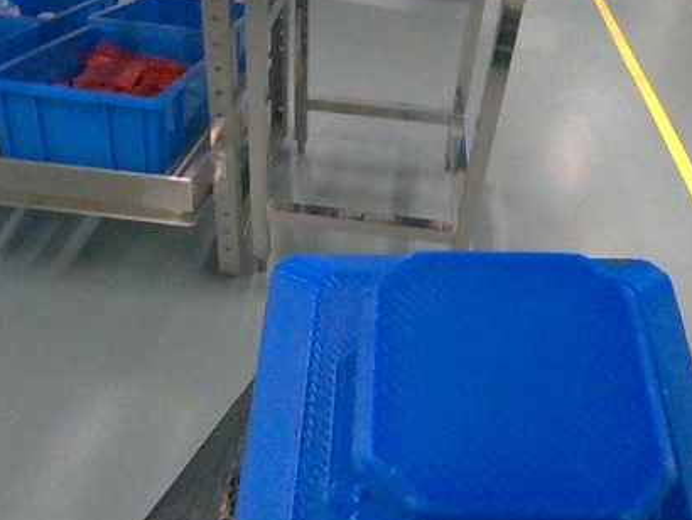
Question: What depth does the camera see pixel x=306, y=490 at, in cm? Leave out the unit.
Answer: 6.7

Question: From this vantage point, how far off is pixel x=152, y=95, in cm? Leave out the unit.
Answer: 154.8

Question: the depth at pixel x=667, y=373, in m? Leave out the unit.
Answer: 0.068

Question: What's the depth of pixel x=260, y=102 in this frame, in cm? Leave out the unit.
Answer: 138.0

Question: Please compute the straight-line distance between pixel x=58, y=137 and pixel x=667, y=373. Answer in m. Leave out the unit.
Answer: 1.398

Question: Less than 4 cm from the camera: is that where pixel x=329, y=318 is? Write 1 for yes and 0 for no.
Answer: 0

